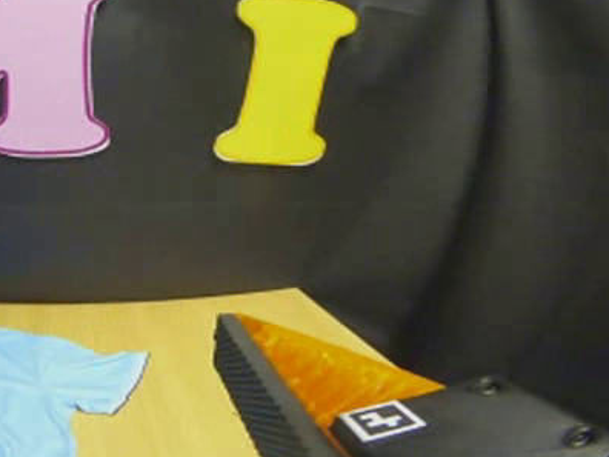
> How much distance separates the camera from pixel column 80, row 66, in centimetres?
That's 50.6 centimetres.
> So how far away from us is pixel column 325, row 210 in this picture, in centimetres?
The camera is 82.0 centimetres from pixel column 325, row 210.
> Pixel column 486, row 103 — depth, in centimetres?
Pixel column 486, row 103 sits about 92.8 centimetres away.
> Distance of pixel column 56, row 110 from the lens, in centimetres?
About 51.2 centimetres.
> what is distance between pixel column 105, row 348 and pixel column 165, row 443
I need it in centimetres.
Estimated: 22.9 centimetres.
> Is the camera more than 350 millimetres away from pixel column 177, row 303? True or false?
true
